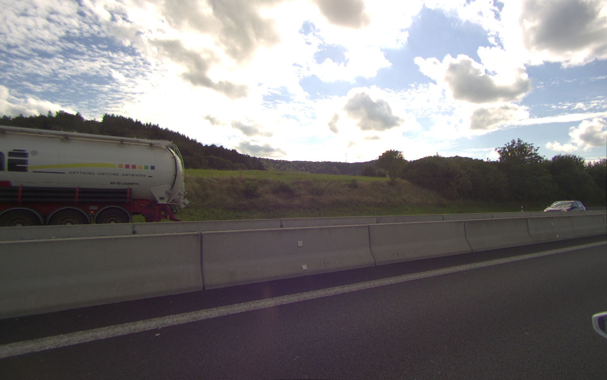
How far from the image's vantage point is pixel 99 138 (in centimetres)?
1179

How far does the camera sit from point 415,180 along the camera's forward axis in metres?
44.1

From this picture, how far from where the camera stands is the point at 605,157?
74.4 metres

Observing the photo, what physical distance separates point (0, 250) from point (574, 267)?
9812 millimetres

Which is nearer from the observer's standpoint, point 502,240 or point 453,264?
point 453,264

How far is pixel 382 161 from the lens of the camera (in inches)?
1567

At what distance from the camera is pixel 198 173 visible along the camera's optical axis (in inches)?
521

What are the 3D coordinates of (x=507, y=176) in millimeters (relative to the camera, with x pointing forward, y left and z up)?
(49628, -32210, 2354)

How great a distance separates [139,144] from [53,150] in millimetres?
2703

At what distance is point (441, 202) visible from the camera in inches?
1529

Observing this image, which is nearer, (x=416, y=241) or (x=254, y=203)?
(x=416, y=241)

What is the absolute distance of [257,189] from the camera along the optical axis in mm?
26620

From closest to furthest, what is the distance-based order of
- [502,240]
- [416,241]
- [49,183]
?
[416,241] < [502,240] < [49,183]

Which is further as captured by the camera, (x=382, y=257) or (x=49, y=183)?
(x=49, y=183)

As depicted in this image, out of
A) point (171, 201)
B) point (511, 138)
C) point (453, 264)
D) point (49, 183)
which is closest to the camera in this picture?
point (453, 264)

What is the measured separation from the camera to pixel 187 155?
1312cm

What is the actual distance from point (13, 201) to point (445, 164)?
146 ft

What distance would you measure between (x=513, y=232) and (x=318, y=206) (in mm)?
19487

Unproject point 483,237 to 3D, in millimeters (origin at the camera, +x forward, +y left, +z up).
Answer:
(8926, -5092, -1237)

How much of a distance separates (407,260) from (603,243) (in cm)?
793

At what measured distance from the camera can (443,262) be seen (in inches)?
265

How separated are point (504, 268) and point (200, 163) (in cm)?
1135

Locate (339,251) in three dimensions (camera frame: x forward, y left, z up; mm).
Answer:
(6233, -680, -1143)
